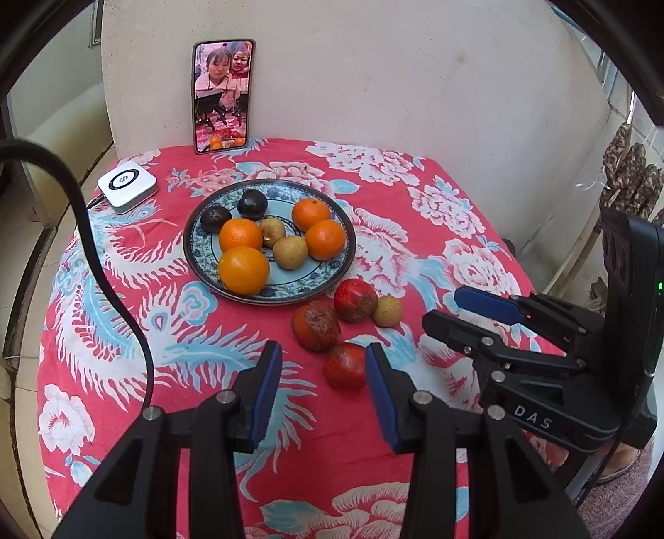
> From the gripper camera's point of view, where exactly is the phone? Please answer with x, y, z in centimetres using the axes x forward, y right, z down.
(26.7, -13.2, -20.9)
